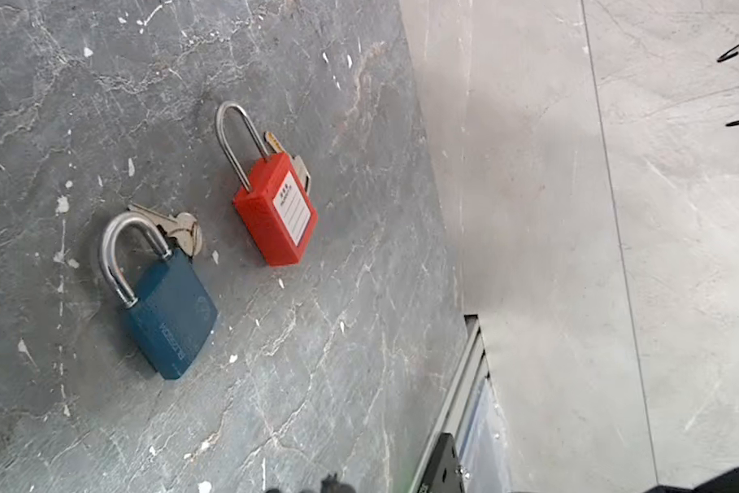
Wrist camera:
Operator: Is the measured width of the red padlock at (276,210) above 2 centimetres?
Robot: yes
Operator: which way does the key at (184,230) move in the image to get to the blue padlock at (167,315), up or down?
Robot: down
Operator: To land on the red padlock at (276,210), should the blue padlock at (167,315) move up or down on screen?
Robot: up
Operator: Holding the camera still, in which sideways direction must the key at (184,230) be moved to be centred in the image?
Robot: right
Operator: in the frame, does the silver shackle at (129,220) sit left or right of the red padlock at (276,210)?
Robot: left
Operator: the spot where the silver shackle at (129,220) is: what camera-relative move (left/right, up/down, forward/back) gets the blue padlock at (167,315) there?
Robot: left: 1.4 centimetres; up: 3.5 centimetres; back: 0.4 centimetres
